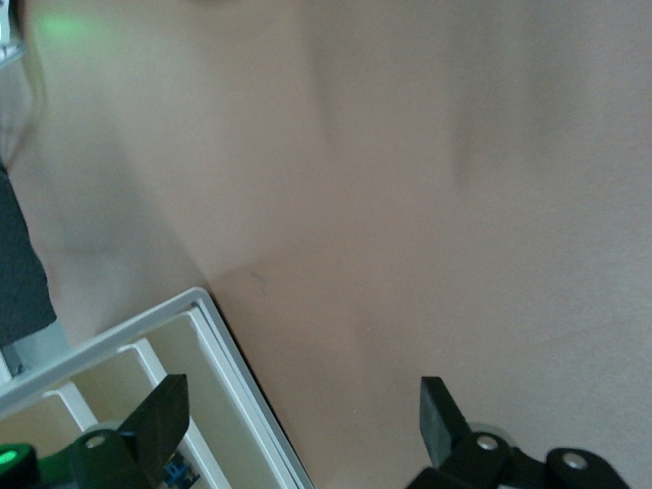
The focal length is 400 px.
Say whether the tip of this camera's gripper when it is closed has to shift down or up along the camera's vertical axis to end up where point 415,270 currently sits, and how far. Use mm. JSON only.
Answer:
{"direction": "up", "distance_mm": 47}

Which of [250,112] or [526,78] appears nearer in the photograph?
[526,78]

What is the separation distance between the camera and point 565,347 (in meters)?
0.25

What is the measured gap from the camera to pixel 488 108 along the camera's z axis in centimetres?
22.8

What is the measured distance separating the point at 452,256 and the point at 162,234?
32.5cm

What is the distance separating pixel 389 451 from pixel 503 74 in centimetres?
32.4

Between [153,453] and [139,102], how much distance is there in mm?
369

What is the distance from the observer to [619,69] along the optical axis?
0.631 feet

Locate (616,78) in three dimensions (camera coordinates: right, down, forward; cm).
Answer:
(14.2, -8.4, 19.4)

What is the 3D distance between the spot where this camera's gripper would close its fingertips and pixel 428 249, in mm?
152

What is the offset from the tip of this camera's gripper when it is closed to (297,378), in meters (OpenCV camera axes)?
(-0.021, 0.070, 0.237)

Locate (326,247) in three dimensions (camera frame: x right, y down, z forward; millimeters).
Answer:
(-2, -2, 326)

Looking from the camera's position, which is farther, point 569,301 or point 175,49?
point 175,49

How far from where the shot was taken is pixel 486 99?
227 millimetres

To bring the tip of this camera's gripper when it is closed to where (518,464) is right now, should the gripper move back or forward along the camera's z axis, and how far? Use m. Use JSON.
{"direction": "back", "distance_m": 0.064}

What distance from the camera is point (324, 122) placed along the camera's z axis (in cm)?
28.9

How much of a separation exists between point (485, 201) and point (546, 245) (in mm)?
44

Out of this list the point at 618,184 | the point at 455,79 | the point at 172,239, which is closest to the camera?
the point at 618,184

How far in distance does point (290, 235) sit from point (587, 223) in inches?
8.51

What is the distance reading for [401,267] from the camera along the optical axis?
29.4 centimetres

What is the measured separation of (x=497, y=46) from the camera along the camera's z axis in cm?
21.6

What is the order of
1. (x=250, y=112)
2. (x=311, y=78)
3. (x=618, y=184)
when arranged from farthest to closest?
(x=250, y=112), (x=311, y=78), (x=618, y=184)

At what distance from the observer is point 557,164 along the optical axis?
0.22 meters

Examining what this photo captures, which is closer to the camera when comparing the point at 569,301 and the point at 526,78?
the point at 526,78

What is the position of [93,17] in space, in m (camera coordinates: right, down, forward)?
(-0.234, -0.229, 0.388)

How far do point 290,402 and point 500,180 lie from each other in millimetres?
312

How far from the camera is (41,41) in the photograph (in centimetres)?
44.7
